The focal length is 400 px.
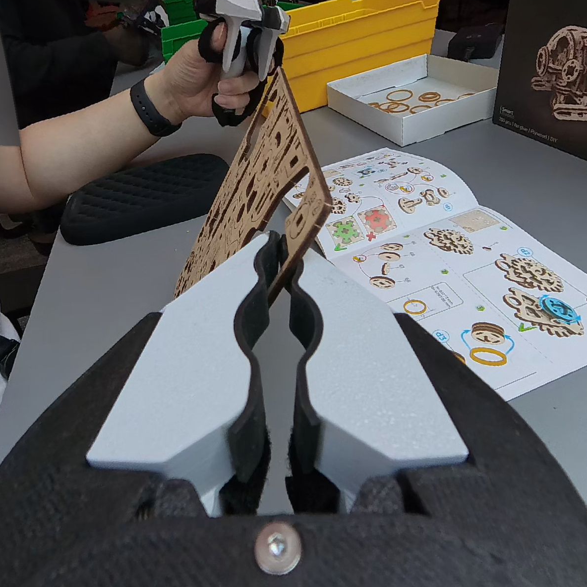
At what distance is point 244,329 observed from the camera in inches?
3.90

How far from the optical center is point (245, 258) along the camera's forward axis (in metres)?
0.12

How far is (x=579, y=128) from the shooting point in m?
0.36

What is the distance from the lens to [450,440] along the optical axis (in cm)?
6.9

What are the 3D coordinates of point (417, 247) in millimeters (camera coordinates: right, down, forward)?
(93, -37, 304)

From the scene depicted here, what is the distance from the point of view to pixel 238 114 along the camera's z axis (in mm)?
423

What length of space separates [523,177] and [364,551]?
1.286ft

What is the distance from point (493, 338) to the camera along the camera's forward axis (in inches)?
9.49

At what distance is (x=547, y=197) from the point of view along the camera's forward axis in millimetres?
333

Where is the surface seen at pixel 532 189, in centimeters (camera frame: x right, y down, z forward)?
(20.5, -9.2, 34.5)

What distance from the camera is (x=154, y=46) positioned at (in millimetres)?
960

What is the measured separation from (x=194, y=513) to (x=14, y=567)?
0.02 meters

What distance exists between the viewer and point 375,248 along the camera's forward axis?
1.024 ft

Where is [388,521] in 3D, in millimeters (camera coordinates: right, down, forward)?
(12, 30, 55)

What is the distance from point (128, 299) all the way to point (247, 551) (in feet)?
0.97
